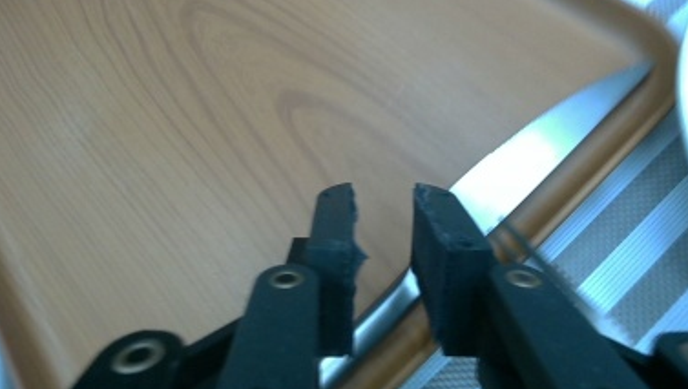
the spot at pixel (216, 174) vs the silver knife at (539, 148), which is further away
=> the spot at pixel (216, 174)
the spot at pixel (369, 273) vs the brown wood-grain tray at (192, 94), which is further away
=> the brown wood-grain tray at (192, 94)
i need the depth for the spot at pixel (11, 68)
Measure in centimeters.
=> roughly 21.9 cm
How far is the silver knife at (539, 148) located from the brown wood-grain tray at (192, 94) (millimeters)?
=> roughly 154 mm
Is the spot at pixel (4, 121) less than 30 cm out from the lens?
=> yes
